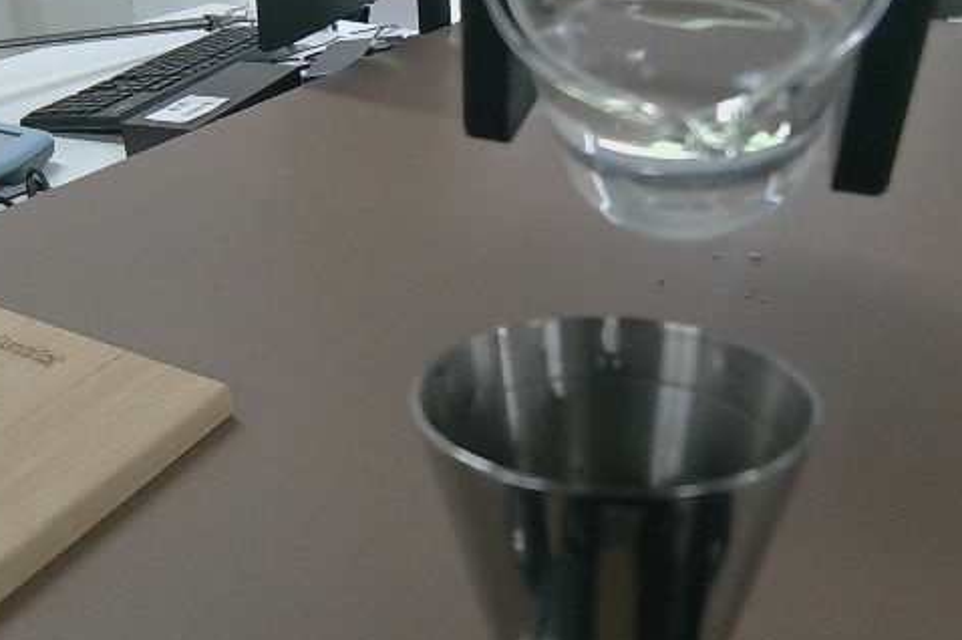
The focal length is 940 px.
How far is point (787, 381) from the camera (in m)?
0.107
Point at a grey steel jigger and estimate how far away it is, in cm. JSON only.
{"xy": [614, 459], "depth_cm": 12.4}
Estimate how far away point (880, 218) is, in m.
0.633
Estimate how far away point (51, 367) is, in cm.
44.2
